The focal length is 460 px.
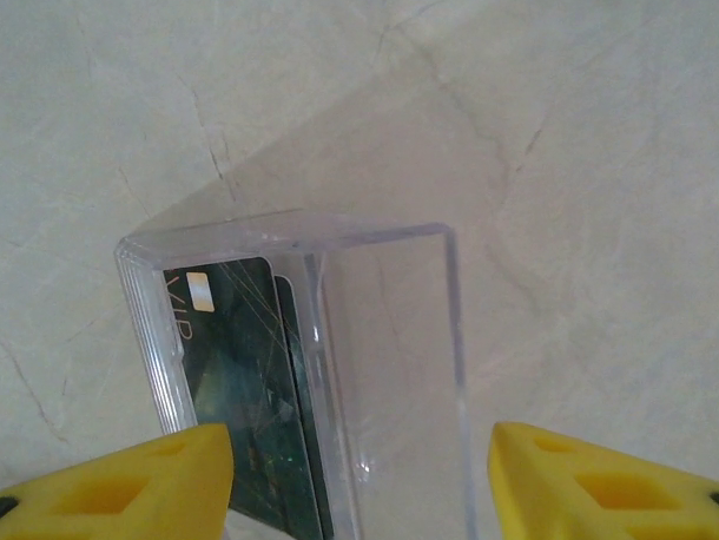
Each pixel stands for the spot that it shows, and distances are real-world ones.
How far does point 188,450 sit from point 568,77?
6.95 inches

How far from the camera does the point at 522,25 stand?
164 millimetres

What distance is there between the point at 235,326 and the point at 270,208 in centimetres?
4.8

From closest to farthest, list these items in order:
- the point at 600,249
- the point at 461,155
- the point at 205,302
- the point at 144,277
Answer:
the point at 205,302
the point at 144,277
the point at 461,155
the point at 600,249

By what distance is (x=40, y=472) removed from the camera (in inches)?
5.88

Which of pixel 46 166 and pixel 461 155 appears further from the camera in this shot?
pixel 461 155

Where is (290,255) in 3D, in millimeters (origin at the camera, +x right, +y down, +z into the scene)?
(-16, -3, 105)

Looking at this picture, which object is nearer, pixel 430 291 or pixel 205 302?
pixel 205 302

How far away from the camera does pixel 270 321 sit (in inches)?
4.44

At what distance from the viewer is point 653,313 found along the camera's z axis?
210 mm

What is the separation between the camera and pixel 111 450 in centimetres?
15.4

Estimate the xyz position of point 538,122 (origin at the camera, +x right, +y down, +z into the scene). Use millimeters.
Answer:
(67, -55, 174)

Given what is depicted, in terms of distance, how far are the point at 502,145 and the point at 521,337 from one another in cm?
7.8

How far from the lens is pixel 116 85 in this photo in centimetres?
13.3

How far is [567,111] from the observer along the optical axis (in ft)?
0.578

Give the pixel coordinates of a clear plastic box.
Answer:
[388, 344]

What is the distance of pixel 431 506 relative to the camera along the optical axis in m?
0.198

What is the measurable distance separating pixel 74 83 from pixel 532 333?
184 millimetres
